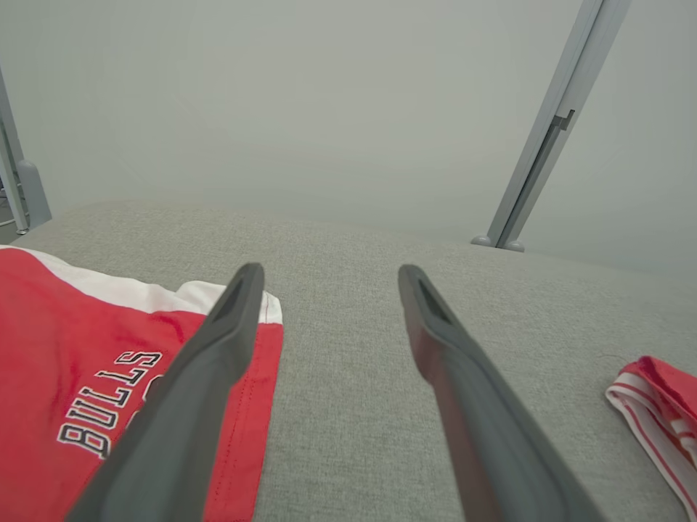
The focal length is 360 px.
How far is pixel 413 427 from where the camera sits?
20.7cm

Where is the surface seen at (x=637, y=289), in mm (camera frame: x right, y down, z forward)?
(321, 32, 393)

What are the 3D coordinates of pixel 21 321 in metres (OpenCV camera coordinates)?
(-0.191, 0.036, 0.198)

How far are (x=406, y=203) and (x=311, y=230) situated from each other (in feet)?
1.125

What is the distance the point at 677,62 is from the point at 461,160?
35.9cm

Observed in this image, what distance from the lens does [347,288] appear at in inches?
12.06

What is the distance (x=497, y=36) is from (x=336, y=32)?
251mm

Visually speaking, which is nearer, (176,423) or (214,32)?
(176,423)

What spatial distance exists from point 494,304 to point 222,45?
1.878 ft

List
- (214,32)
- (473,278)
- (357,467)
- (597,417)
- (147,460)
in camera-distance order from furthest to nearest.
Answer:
(214,32), (473,278), (597,417), (357,467), (147,460)

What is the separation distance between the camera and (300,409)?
0.205 metres

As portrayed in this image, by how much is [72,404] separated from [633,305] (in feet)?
1.529

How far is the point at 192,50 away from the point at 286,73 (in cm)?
16.0

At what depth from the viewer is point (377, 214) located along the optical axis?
2.340 ft

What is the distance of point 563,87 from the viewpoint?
57.2 centimetres

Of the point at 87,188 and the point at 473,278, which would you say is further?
the point at 87,188

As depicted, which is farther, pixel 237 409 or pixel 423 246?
pixel 423 246

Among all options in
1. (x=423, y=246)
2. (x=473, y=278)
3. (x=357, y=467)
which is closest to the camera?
(x=357, y=467)

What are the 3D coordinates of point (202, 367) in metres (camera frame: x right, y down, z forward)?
(-0.030, 0.022, 0.073)

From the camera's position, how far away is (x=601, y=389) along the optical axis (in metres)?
0.250

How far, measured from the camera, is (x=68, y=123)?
0.647 m

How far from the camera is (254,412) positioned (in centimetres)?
19.8

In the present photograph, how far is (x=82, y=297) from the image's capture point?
0.246 metres
